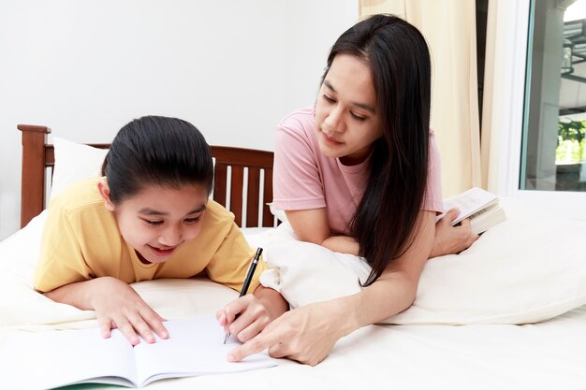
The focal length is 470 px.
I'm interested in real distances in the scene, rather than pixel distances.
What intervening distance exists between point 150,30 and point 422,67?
5.95 ft

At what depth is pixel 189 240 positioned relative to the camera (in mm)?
921

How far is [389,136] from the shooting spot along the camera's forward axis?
87 cm

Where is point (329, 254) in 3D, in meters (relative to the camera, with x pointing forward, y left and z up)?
(0.87, -0.07, -0.11)

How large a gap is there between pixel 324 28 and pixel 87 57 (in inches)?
46.1

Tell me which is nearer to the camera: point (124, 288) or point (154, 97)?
point (124, 288)

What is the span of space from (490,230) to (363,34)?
1.67 ft

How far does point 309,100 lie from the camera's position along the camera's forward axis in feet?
8.25

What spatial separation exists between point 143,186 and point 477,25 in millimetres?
1445

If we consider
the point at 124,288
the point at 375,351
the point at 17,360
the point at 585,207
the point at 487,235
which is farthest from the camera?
the point at 585,207

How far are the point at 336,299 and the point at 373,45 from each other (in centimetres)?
46

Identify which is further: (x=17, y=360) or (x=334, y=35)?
(x=334, y=35)

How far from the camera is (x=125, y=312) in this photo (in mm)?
711

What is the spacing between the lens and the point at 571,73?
4.94 ft

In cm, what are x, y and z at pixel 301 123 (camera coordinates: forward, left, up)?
(103, -2, 16)

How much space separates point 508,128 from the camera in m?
1.63

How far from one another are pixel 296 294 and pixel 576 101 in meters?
1.21

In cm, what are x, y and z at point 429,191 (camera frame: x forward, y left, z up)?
(94, -27, 1)

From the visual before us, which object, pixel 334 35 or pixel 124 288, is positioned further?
pixel 334 35

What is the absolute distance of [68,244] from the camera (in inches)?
35.1

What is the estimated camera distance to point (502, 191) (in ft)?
5.38

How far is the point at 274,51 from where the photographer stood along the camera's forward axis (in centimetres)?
265

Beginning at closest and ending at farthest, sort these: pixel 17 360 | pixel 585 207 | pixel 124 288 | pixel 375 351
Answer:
1. pixel 17 360
2. pixel 375 351
3. pixel 124 288
4. pixel 585 207
